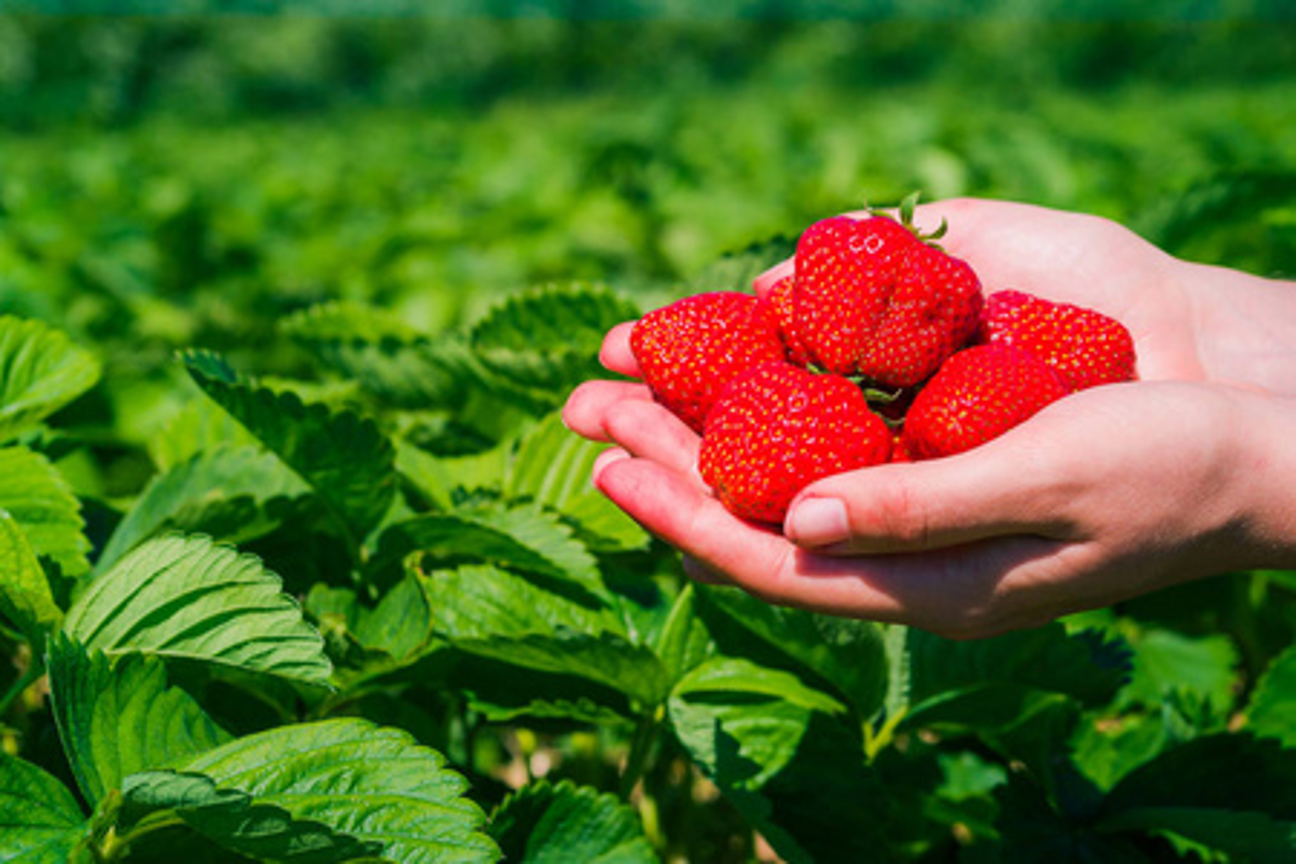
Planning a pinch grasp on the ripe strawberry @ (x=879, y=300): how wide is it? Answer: approx. 1.8 in
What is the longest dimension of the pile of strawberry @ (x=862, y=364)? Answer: approx. 4.7 in
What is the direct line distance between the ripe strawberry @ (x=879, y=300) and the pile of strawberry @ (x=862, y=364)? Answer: approx. 0.7 in
